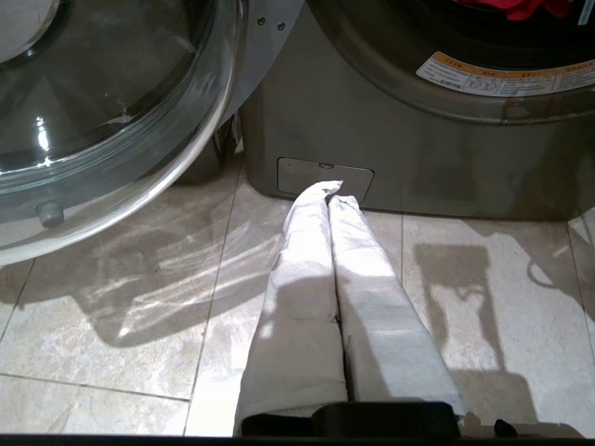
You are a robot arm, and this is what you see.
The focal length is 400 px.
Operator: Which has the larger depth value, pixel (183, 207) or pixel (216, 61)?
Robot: Pixel (183, 207) is more distant.
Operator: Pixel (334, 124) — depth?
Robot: The camera is 22.9 inches from pixel (334, 124).
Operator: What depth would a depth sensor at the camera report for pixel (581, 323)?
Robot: Approximately 28.2 inches.
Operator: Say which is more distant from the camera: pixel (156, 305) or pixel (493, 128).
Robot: Pixel (156, 305) is the more distant one.
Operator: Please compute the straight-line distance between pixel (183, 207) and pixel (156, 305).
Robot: About 7.7 inches.
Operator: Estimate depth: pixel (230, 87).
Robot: Around 15.0 inches.
